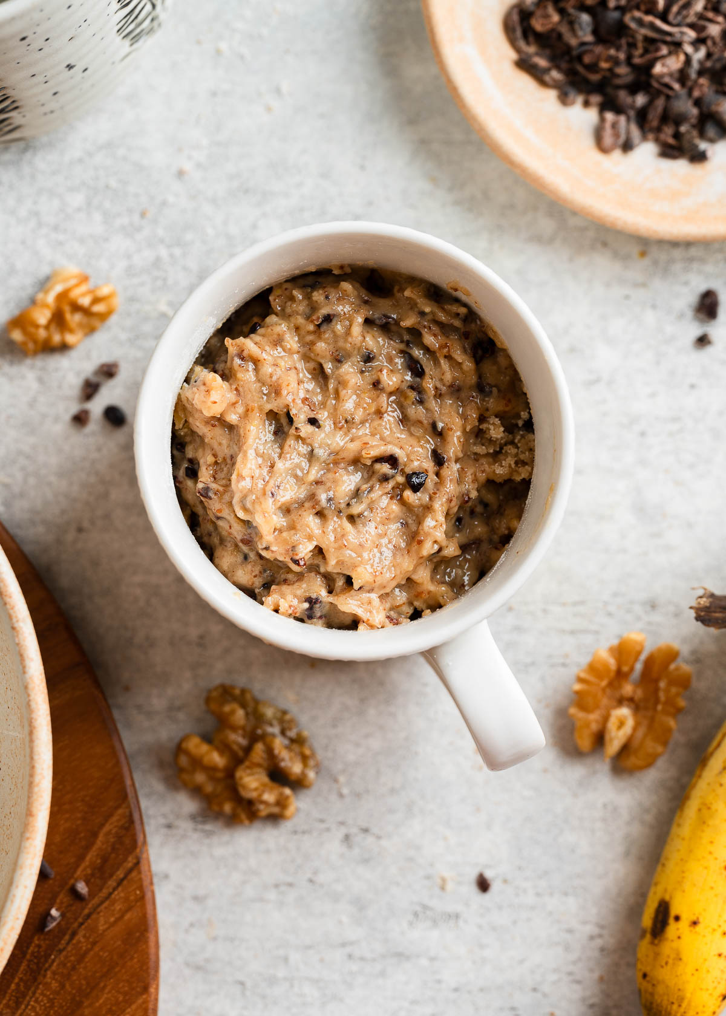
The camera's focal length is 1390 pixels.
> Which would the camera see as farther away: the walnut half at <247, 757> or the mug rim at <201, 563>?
The walnut half
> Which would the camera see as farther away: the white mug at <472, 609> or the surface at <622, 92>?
The surface at <622, 92>
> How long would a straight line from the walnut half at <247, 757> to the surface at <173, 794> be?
2 centimeters
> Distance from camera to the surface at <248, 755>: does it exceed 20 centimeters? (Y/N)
Y
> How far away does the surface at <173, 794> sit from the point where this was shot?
33 centimeters
